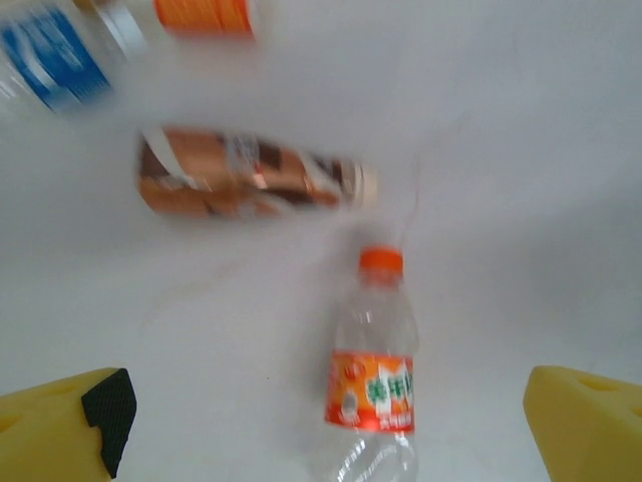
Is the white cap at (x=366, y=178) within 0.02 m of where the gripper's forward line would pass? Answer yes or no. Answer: no
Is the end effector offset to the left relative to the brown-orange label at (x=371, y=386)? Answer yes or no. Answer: yes
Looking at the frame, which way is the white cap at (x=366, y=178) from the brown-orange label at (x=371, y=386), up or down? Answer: up
